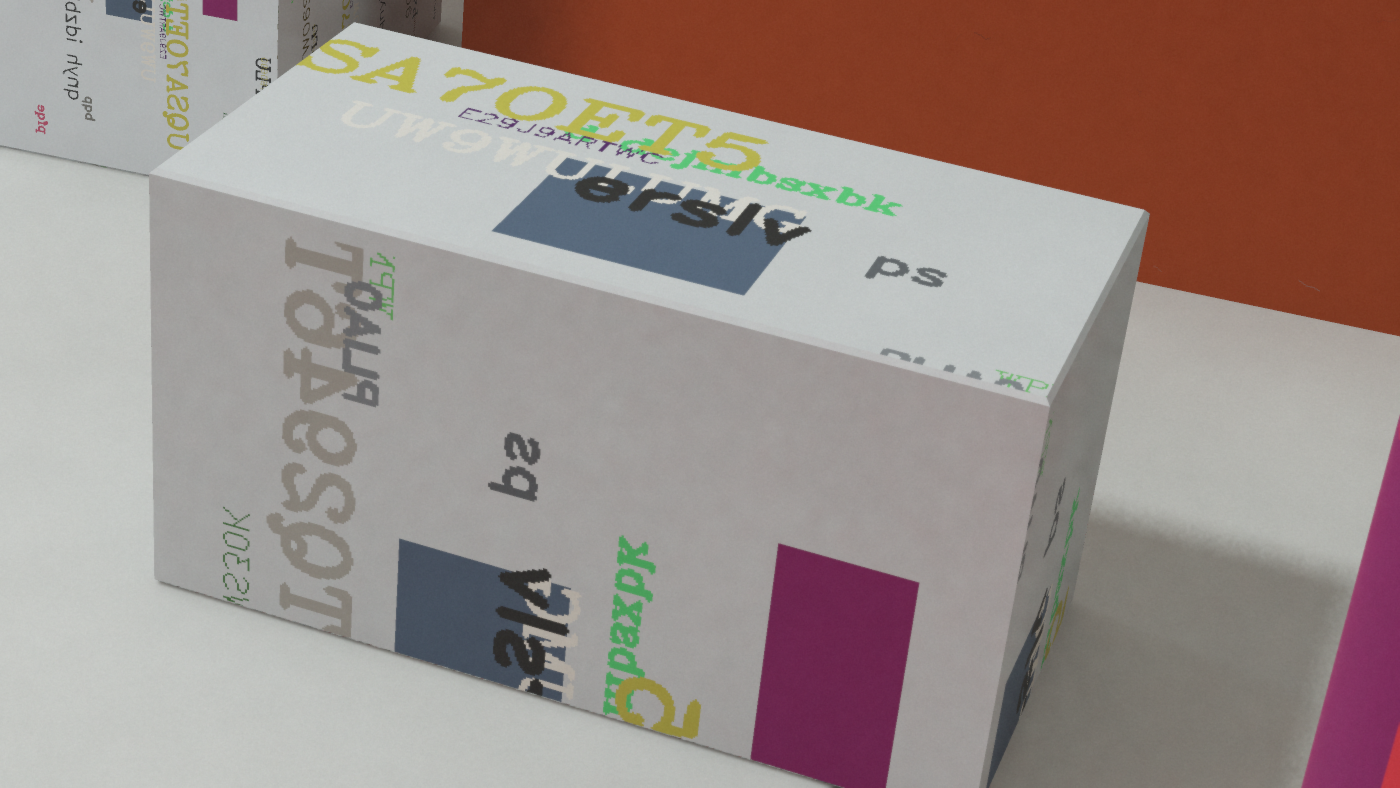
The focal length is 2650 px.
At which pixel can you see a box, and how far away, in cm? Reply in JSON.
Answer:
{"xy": [635, 402], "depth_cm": 37.2}

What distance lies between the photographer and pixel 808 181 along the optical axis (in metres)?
0.400

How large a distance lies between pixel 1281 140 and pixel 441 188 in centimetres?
20.3

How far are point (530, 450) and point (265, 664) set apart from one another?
5.8cm

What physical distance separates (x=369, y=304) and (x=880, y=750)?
9.8 cm

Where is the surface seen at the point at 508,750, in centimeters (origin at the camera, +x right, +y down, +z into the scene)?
(-2.8, 5.3, 39.1)

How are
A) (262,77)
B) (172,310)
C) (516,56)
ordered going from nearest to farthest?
(172,310), (262,77), (516,56)

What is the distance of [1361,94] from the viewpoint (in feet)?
1.676

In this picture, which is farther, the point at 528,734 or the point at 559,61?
the point at 559,61

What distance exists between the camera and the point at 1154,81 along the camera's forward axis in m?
0.521

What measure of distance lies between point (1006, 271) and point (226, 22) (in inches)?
7.99

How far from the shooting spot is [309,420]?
0.394 m

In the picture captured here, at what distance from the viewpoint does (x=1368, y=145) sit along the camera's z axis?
1.691ft

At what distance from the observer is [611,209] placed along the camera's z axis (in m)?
0.385

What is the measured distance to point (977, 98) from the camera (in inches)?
20.99

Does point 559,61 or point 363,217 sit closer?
point 363,217

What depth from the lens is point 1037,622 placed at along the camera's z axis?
0.399 metres

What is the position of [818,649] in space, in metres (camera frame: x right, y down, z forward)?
(0.017, 0.037, 0.380)
